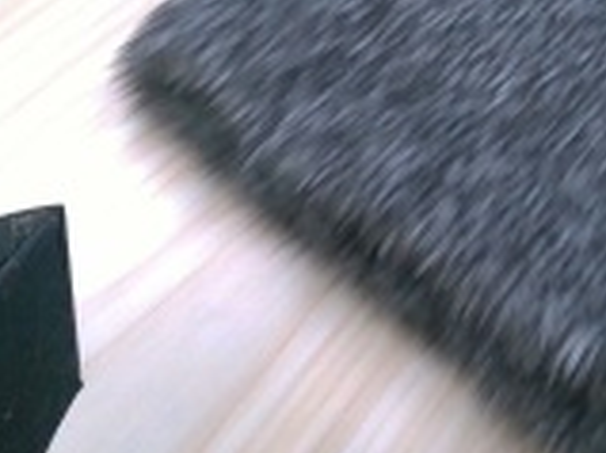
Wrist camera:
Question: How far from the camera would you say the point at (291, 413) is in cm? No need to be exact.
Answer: 15

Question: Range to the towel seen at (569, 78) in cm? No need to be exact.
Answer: 16

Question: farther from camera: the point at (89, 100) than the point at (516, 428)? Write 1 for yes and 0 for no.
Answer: 1

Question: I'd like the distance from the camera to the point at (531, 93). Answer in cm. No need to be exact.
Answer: 16

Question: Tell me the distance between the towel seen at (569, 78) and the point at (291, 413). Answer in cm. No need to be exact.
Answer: 9

